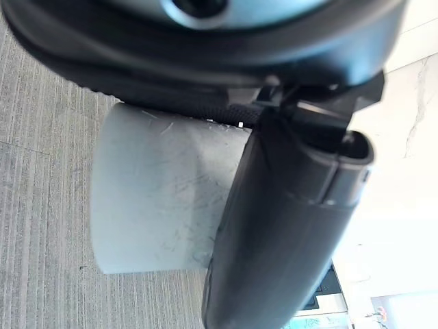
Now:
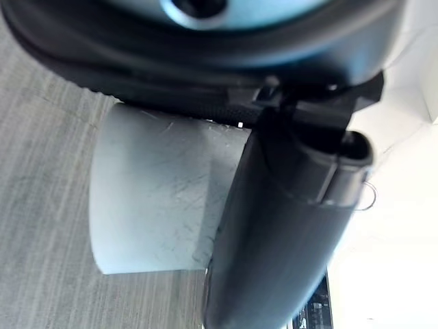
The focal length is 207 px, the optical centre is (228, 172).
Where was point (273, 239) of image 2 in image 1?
on the gripper
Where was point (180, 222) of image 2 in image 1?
moved
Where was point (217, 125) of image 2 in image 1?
moved
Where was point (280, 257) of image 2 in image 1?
on the gripper
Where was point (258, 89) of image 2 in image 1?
on the gripper
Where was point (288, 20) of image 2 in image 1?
on the gripper
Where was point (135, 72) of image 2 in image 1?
on the gripper
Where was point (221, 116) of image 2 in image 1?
on the gripper
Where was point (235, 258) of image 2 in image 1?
on the gripper
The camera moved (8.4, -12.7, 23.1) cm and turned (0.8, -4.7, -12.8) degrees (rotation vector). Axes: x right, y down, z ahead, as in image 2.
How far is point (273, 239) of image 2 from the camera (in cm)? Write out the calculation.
Same point in image 1: it moves with the camera, so can't triangulate
Depth by eye ≈ 6.1 cm
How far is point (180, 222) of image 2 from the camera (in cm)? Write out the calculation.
Same point in image 1: it moved, so can't triangulate
Depth by eye ≈ 8.7 cm
